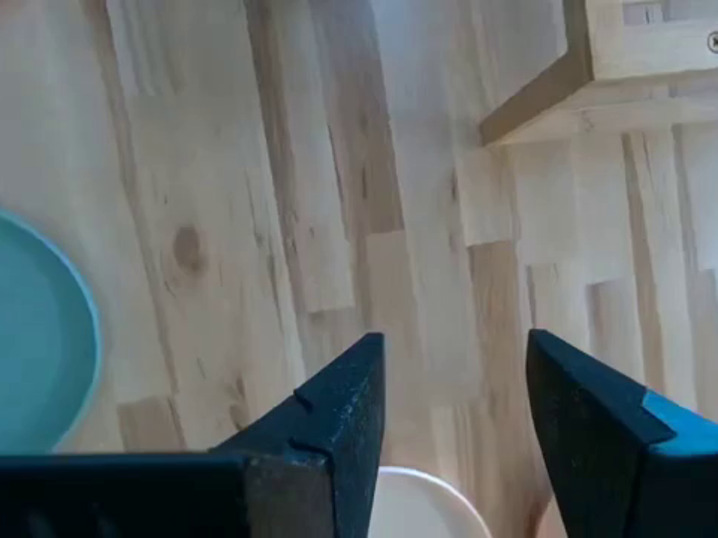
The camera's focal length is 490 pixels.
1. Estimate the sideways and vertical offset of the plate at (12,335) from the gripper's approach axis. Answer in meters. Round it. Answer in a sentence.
Aligning the claw with the plate at (12,335) in gripper coordinates takes 0.28 m left and 0.10 m down.
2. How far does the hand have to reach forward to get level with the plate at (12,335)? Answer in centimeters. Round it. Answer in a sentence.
The plate at (12,335) lies ahead of the gripper tips, along the gripper axis, by 19 cm.
